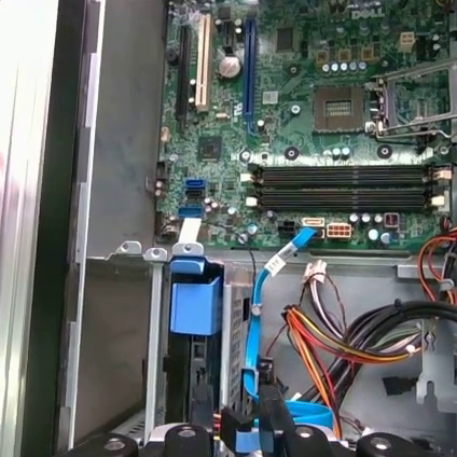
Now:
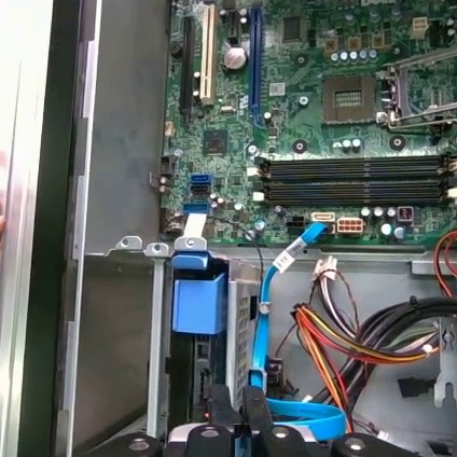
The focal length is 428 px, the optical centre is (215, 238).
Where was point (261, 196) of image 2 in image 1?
[254, 201]
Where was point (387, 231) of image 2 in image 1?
[374, 236]
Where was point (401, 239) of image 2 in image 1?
[387, 244]
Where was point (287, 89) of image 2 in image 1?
[279, 98]
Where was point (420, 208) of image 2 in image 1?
[406, 215]
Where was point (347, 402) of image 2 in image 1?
[334, 400]
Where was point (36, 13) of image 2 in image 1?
[33, 17]
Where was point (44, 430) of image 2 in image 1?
[47, 426]
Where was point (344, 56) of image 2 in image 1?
[335, 67]
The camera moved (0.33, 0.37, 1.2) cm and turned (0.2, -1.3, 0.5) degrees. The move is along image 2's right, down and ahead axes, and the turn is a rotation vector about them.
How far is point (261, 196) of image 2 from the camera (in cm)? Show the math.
Same point in image 1: (254, 201)
Lens distortion: small
Corrected for the turn = (254, 201) rotated by (-0.2, 1.3, -0.5) degrees = (263, 202)
Shift in y = 202 - 196 = 6 px, too small to triangulate
Estimated depth ≈ 33.7 cm
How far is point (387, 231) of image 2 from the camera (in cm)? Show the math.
Same point in image 1: (374, 236)
Lens distortion: small
Corrected for the turn = (374, 236) rotated by (-0.2, 1.3, -0.5) degrees = (385, 236)
Shift in y = 236 - 231 = 5 px, too small to triangulate
Estimated depth ≈ 32.0 cm
